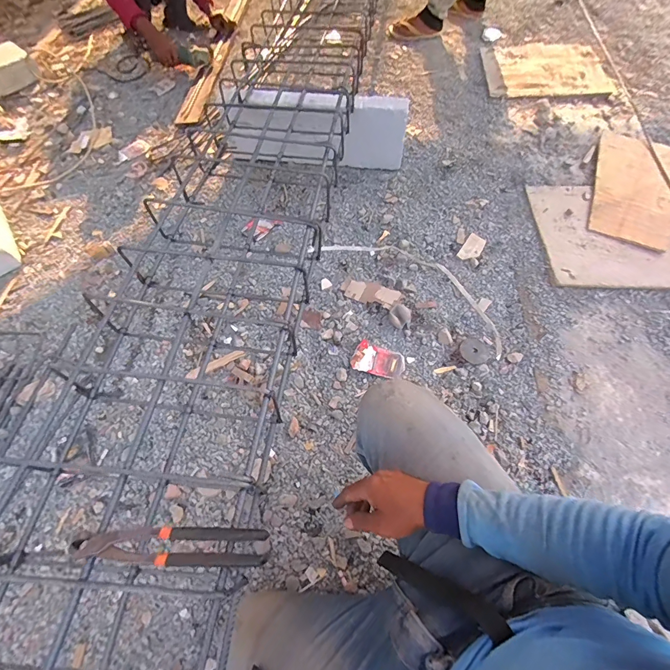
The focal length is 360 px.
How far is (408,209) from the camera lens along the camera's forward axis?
1135 mm

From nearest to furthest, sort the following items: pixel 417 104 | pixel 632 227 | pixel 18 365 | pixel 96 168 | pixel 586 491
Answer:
pixel 586 491 < pixel 18 365 < pixel 632 227 < pixel 96 168 < pixel 417 104

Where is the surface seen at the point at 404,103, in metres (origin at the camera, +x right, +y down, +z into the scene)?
(0.201, -0.667, 1.046)

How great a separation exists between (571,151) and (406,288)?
849 mm

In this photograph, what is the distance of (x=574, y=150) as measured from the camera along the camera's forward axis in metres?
1.26

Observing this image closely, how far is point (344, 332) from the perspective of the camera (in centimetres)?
93.5

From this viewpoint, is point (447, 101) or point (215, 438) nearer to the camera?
point (215, 438)

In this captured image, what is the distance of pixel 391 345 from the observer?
0.91 meters

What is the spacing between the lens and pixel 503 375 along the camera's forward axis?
33.98 inches

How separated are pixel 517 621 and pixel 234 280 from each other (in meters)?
0.92

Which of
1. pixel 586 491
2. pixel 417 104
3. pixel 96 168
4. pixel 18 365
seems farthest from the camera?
pixel 417 104

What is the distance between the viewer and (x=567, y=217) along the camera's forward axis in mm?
1077

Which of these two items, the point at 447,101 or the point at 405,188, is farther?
the point at 447,101

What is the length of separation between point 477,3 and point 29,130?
6.676 feet

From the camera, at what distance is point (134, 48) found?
1556 mm

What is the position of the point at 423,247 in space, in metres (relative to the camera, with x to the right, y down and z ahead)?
(0.255, -0.254, 1.054)

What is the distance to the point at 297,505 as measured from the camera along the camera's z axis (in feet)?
2.45

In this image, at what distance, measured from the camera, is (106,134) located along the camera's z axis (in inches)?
54.67

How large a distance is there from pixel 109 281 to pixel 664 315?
149.5cm

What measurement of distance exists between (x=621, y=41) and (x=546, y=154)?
1016mm

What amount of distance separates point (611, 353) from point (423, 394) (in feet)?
1.96

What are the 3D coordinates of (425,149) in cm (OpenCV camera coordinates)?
(31.6, -64.8, 127.3)

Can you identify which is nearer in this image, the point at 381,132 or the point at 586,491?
the point at 586,491
